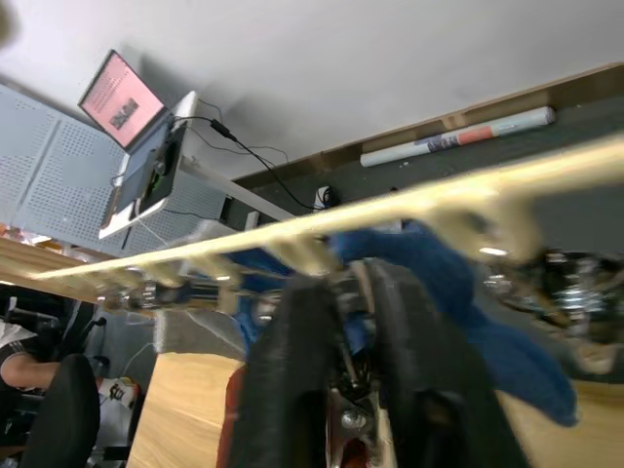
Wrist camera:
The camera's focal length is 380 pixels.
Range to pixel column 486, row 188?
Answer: 0.070 m
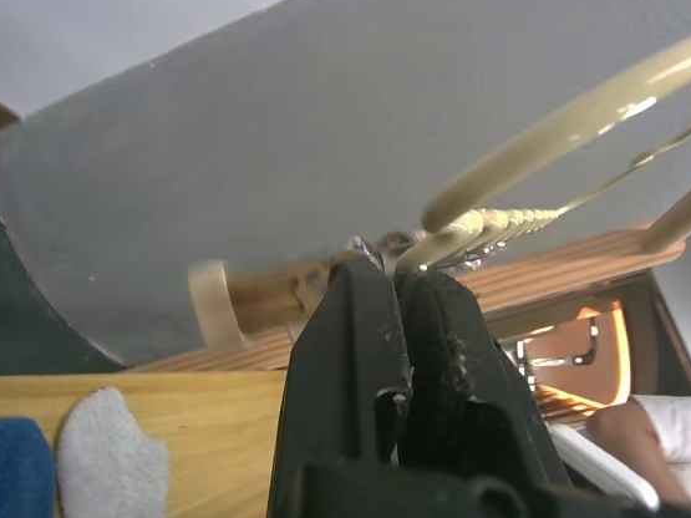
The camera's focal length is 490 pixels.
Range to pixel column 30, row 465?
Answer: 0.263 m
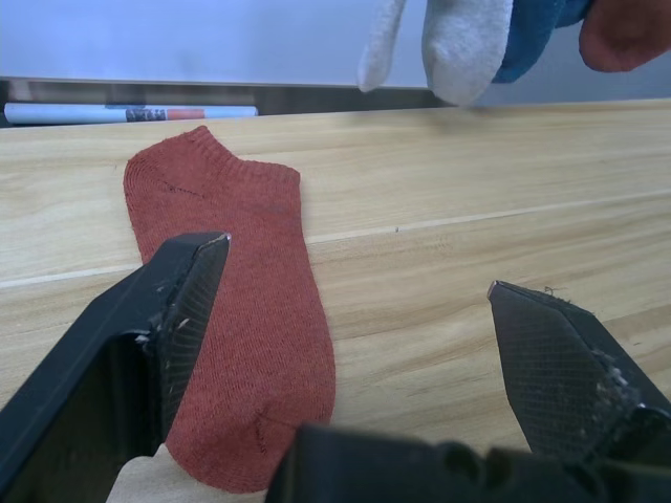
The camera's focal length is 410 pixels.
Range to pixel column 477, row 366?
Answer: 0.213 m
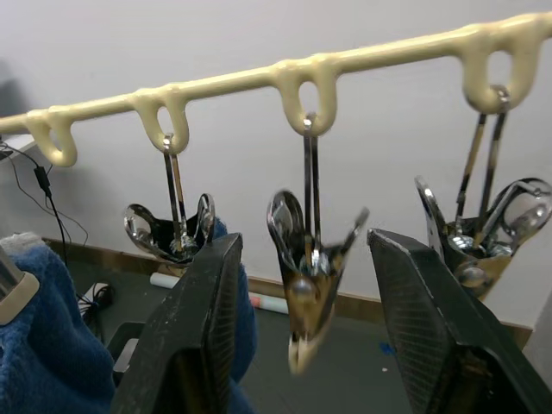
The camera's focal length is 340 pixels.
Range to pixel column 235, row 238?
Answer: 0.097 m
